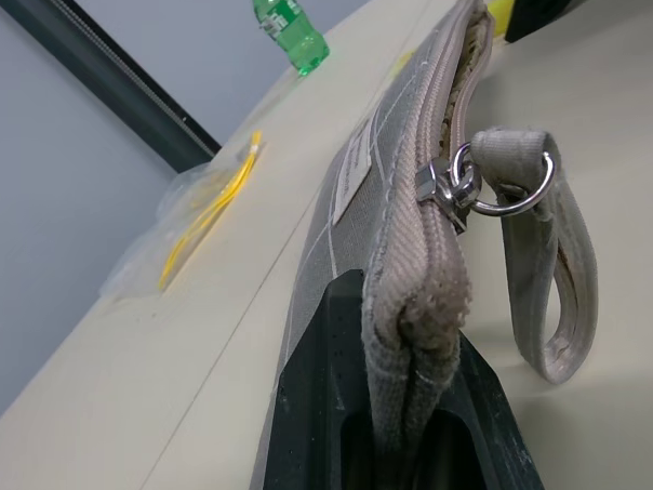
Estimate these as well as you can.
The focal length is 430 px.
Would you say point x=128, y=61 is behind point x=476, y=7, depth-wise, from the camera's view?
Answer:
Yes.
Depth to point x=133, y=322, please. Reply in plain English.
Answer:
Relative to the camera, point x=133, y=322 sits at a depth of 407 mm.
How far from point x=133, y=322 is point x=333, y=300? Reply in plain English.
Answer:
Point x=333, y=300 and point x=133, y=322 sit about 387 mm from each other.
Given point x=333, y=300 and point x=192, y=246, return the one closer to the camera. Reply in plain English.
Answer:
For point x=333, y=300 versus point x=192, y=246, closer to the camera is point x=333, y=300.
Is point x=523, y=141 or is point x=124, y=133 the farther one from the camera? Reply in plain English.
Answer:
Of point x=523, y=141 and point x=124, y=133, the one with the larger depth is point x=124, y=133.
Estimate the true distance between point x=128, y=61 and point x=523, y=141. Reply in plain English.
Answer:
The 3D distance between point x=128, y=61 and point x=523, y=141 comes to 899 mm.
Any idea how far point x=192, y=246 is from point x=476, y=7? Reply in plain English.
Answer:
The straight-line distance between point x=192, y=246 and point x=476, y=7 is 365 mm.
